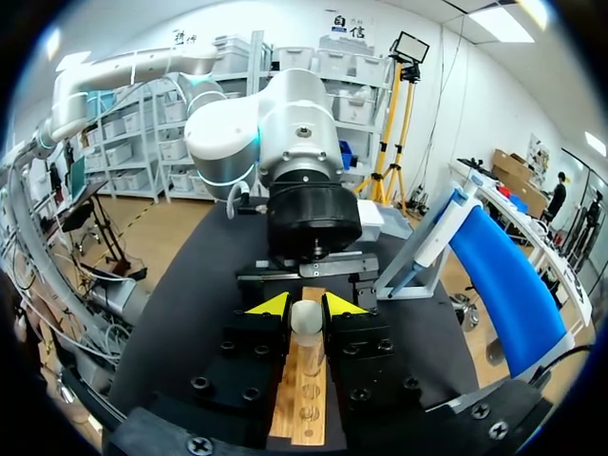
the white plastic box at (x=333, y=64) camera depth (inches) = 50
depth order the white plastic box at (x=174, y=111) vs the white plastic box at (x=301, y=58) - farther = white plastic box at (x=174, y=111)
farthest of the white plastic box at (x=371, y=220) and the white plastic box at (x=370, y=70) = white plastic box at (x=370, y=70)
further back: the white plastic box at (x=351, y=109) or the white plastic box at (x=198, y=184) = white plastic box at (x=198, y=184)
